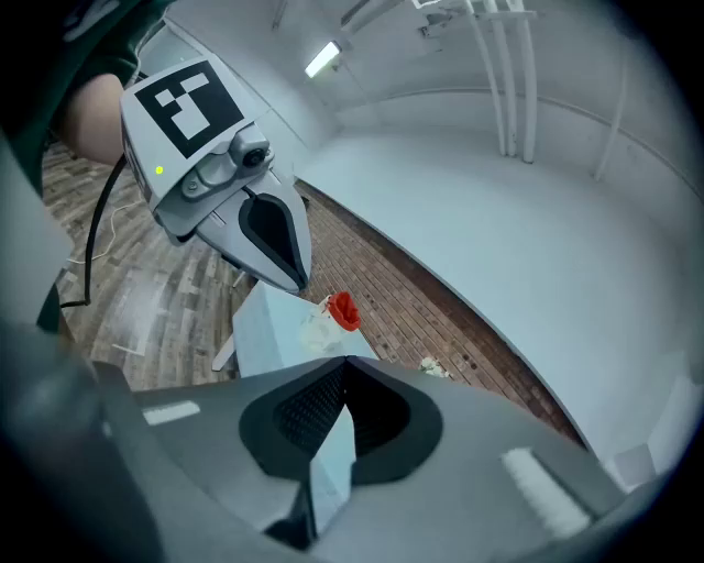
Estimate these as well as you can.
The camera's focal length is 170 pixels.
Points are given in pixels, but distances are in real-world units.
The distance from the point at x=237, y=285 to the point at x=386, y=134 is 2962 mm.
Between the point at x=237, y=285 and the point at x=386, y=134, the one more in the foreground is the point at x=237, y=285.
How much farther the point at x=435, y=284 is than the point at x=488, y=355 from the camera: 358 mm.
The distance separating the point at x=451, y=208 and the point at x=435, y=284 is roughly 604 mm.
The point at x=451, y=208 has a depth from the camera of 1115 mm.
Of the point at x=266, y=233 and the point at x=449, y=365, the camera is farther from the point at x=449, y=365.
